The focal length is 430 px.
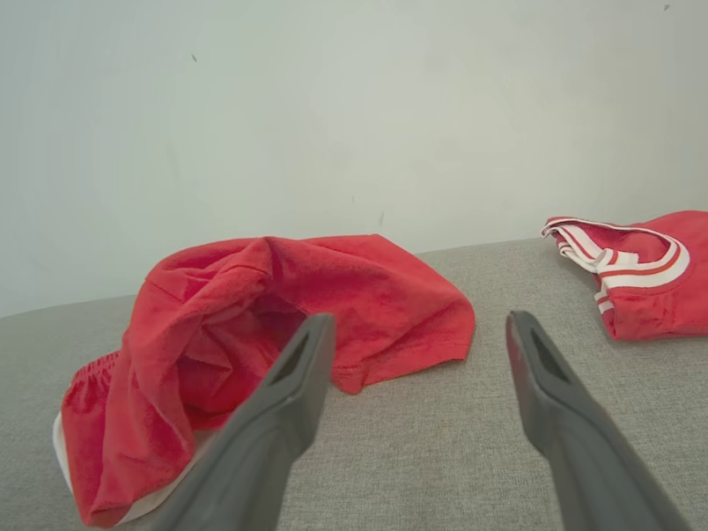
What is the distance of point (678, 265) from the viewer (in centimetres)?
25.5

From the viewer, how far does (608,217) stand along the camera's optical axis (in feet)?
1.84

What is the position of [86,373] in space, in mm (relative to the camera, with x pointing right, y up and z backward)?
(-160, -66, -287)

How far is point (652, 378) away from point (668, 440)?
0.145ft

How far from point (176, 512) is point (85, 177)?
764mm

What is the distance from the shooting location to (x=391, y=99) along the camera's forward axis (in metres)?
0.58

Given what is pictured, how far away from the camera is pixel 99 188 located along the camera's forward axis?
0.72 meters

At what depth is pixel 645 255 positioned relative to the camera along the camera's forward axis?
267mm

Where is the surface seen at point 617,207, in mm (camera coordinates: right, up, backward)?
(363, 84, -555)

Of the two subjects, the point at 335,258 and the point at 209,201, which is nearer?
the point at 335,258

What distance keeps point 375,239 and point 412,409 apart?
130 mm

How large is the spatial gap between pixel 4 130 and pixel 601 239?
2.670 feet

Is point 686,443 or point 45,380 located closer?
point 686,443

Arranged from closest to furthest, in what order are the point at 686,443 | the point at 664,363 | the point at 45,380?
the point at 686,443 < the point at 664,363 < the point at 45,380

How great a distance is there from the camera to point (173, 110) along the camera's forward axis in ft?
2.15

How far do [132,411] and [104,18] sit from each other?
586 mm

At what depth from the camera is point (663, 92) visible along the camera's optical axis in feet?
1.63

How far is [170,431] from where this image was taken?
0.23 meters

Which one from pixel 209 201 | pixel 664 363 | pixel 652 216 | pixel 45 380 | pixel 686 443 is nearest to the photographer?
pixel 686 443

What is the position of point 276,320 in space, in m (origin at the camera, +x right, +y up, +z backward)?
(-0.044, -0.032, -0.263)

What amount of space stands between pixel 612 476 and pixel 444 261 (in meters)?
0.39

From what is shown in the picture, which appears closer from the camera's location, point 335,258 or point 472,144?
point 335,258

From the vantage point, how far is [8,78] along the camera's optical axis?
69.0 centimetres
